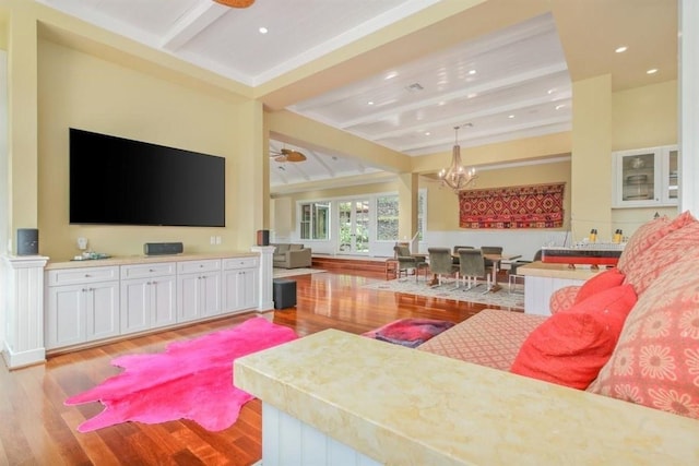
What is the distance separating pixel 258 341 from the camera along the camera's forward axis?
342 cm

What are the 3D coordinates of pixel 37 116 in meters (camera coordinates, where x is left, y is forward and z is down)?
(2.97, 3.21, -1.11)

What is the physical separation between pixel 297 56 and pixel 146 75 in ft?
5.95

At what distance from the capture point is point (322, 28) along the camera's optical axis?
3605 millimetres

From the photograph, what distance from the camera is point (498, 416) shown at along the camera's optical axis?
598 mm

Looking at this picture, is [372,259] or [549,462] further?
[372,259]

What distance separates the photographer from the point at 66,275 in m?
3.13

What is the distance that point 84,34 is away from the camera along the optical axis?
3271 mm

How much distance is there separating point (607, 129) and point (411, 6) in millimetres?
2637

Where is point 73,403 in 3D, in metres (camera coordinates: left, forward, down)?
(1.84, 2.25, 1.14)

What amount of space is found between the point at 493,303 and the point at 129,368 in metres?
4.76

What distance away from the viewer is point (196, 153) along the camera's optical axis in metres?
4.41

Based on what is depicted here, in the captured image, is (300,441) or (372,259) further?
(372,259)

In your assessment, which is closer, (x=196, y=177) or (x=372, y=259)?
(x=196, y=177)

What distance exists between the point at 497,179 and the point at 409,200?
2.58 m

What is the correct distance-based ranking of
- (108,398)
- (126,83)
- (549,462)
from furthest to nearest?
1. (126,83)
2. (108,398)
3. (549,462)

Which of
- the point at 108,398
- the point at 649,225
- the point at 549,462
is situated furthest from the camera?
the point at 108,398

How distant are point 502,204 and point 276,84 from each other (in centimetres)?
687

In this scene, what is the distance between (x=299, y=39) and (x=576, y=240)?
3995 mm

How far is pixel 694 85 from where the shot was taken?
1.70 metres

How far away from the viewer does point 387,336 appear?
11.7 feet

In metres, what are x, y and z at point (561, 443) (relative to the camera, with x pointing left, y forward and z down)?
(-0.33, 0.52, 0.33)

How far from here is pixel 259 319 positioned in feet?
13.9
